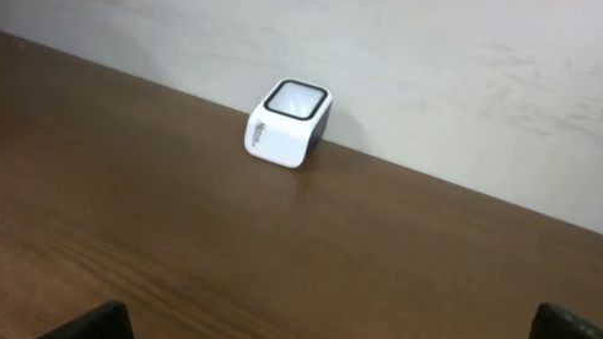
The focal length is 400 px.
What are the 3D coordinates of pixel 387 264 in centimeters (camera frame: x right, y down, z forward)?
(8.9, 9.8, 40.4)

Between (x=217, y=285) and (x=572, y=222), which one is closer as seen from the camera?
(x=217, y=285)

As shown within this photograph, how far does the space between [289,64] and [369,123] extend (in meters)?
0.160

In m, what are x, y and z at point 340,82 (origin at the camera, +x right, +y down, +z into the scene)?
(0.063, -0.136, 0.626)

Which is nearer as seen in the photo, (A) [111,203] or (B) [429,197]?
(A) [111,203]

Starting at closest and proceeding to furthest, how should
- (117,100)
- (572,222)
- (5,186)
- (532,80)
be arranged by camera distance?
1. (5,186)
2. (532,80)
3. (572,222)
4. (117,100)

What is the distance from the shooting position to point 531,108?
0.529m

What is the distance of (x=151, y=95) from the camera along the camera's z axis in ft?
2.340

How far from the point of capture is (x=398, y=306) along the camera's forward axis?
352mm

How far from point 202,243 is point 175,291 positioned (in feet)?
0.215

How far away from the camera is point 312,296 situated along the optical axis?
0.346 meters

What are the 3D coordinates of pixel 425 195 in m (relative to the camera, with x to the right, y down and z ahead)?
(0.177, 0.038, 0.556)

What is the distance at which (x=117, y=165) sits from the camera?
0.486m

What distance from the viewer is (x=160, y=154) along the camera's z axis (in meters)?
0.528

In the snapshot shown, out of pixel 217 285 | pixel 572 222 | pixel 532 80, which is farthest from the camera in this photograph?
pixel 572 222

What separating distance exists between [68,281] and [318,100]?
0.384m

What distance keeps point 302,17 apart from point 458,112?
27.4 cm

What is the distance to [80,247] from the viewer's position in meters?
0.354

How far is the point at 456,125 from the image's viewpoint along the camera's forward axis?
1.895 ft

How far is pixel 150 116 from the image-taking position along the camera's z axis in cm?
63.2

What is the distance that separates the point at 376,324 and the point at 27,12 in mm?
920

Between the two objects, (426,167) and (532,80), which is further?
(426,167)

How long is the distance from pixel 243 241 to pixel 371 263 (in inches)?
5.16
